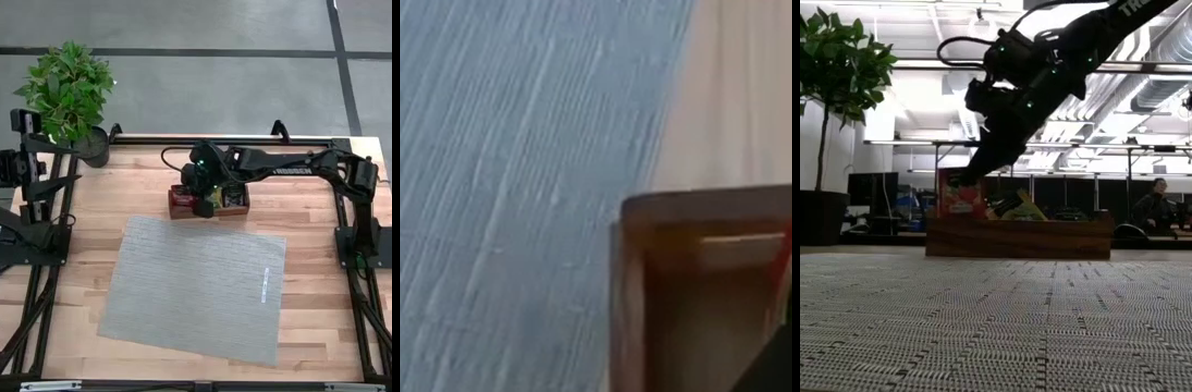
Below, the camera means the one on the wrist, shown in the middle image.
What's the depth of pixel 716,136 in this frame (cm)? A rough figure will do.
Around 23 centimetres.
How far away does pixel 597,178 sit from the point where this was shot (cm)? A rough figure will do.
Around 24 centimetres.
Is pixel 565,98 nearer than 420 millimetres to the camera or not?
Yes.
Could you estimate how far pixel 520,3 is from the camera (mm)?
Around 268 millimetres.
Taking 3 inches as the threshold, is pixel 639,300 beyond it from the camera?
Yes.
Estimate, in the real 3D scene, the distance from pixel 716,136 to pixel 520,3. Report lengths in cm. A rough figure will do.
Around 9 centimetres.
